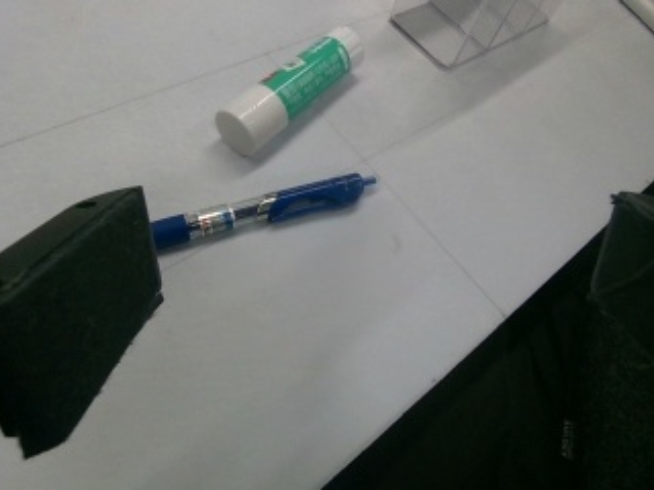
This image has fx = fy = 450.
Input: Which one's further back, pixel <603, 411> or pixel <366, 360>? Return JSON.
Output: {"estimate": "pixel <603, 411>"}
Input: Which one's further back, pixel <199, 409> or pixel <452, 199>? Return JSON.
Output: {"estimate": "pixel <452, 199>"}
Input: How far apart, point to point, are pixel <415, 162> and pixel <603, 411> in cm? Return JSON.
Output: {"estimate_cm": 16.9}
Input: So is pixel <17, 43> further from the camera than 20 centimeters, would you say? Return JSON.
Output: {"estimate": true}
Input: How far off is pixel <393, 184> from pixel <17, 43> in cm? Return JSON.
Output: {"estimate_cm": 20.9}
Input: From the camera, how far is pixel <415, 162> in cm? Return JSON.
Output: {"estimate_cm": 24.4}
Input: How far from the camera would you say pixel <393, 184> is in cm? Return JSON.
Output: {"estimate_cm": 23.3}
